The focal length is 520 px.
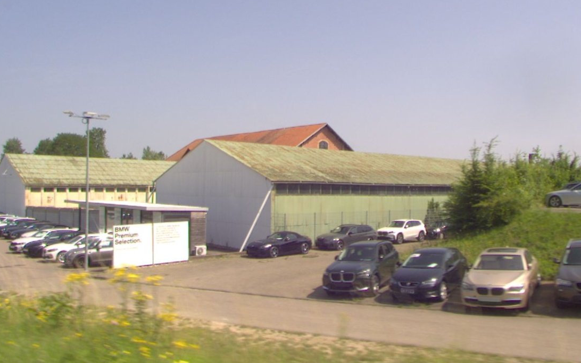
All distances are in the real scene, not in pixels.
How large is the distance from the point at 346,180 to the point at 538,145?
534 inches

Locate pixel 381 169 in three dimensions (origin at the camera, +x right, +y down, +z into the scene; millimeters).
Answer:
(7889, -988, 45007)

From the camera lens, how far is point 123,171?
70.5 m

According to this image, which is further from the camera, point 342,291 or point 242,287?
point 242,287

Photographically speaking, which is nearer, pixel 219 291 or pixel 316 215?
pixel 219 291

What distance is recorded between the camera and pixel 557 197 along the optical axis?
28628 mm

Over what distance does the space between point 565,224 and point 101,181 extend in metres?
55.8

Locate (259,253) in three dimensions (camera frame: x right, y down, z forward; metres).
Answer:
(-1.73, 3.87, 29.12)

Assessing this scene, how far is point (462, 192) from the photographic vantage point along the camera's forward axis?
25092 mm

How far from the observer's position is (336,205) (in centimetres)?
3768

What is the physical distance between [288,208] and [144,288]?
15.8 meters

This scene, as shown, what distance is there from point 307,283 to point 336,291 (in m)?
2.02

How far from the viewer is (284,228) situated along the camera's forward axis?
1361 inches

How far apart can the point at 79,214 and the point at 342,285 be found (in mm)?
43227

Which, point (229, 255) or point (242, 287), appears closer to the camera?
point (242, 287)

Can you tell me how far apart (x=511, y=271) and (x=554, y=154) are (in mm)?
24699

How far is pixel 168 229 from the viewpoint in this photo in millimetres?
27545

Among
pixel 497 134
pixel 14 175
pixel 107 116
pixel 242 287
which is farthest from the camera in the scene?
pixel 14 175

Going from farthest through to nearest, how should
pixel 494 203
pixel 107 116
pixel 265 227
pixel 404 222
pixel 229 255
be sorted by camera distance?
pixel 404 222 > pixel 265 227 > pixel 229 255 > pixel 107 116 > pixel 494 203

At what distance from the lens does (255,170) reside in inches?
1398

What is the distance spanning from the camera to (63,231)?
34.9 metres

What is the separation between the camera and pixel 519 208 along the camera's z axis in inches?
901

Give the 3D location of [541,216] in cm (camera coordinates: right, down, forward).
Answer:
(1070, 143, 2181)
